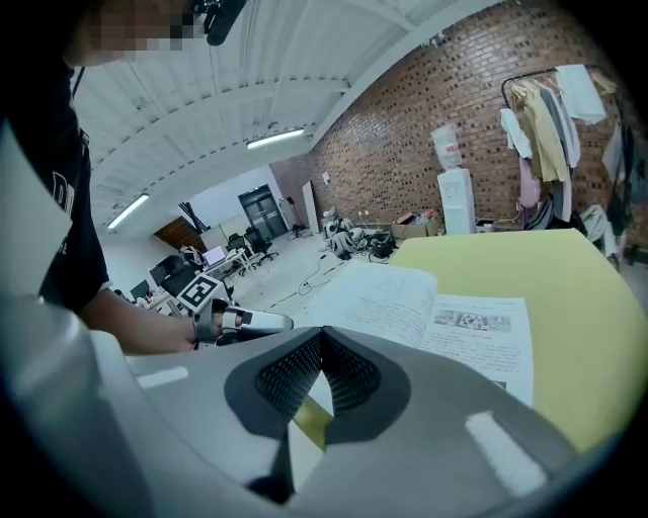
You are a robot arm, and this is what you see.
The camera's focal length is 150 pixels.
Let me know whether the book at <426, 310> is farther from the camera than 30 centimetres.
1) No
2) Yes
1) No

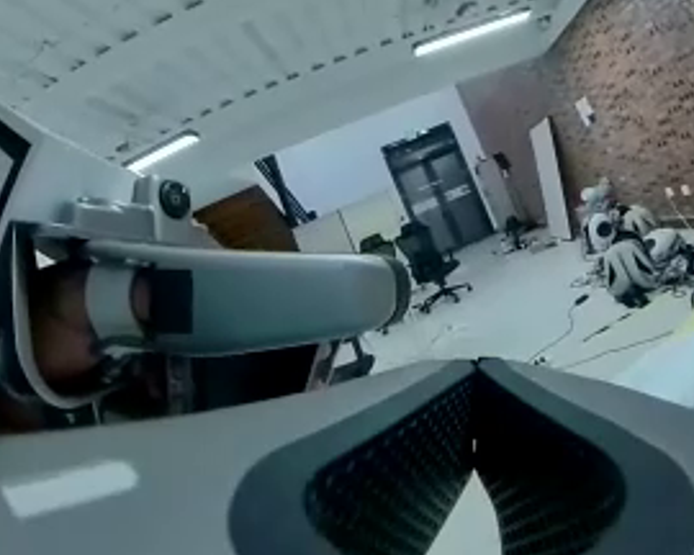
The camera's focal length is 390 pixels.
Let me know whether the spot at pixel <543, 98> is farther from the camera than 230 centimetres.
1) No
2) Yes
2) Yes

